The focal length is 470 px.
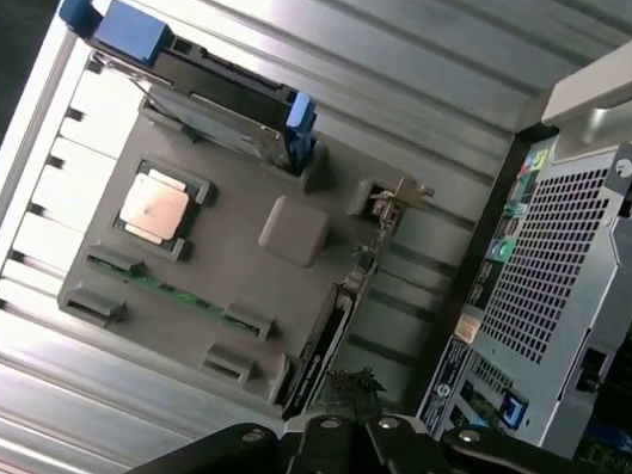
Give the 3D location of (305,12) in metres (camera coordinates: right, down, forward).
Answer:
(-0.008, -0.177, 0.372)

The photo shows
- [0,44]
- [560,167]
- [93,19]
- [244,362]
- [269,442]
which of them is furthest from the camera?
[0,44]

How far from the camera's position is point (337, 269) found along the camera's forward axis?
1.215 feet

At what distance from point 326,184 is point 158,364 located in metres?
0.196

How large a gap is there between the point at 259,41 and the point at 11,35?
1.335 metres

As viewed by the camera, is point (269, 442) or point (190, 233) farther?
point (190, 233)

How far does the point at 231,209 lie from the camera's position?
0.367m

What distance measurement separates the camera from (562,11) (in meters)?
0.372

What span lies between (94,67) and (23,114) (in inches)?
2.61

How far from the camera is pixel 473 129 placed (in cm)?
37.5

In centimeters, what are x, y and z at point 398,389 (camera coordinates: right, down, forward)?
(6.6, 12.3, 37.5)

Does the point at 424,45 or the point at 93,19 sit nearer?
the point at 93,19

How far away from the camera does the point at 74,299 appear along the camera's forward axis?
0.344 m

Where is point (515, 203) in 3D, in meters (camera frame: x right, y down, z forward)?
(0.146, -0.024, 0.340)

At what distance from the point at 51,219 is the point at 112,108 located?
10.0cm

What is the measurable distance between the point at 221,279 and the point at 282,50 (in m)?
0.187

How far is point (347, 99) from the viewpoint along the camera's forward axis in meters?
0.374

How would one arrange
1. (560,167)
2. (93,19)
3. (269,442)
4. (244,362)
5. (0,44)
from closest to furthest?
(269,442) → (93,19) → (560,167) → (244,362) → (0,44)

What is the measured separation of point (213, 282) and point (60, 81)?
7.75 inches

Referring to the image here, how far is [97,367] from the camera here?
37.5 cm

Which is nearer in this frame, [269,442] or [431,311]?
[269,442]

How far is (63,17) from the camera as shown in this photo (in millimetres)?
205

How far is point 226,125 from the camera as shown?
260mm
